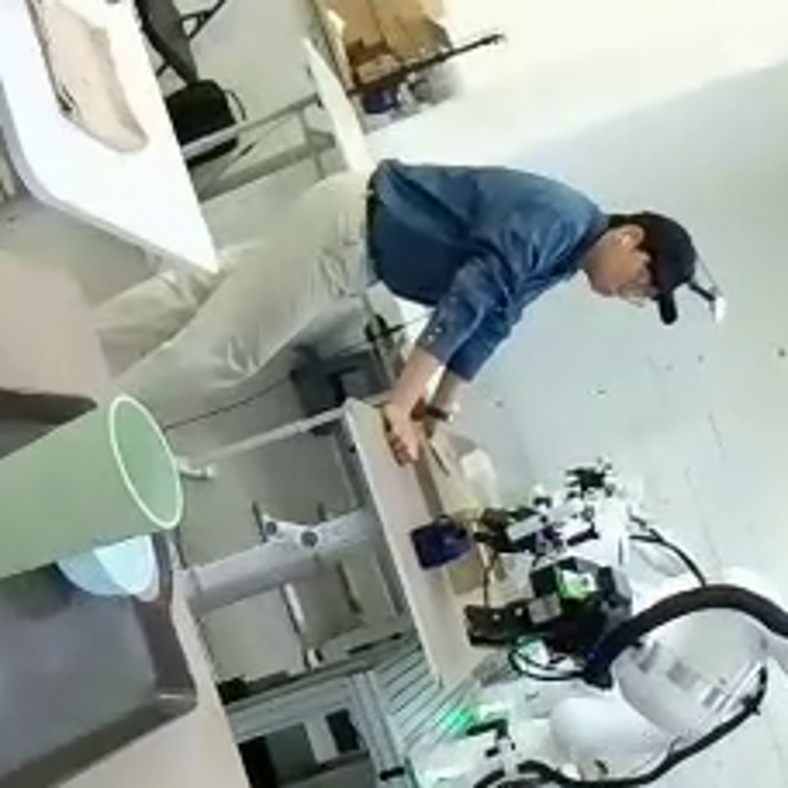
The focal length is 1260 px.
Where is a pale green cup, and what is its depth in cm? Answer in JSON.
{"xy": [84, 489], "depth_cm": 72.7}
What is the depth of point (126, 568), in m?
0.941
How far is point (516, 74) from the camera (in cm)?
474.2
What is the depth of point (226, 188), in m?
4.438
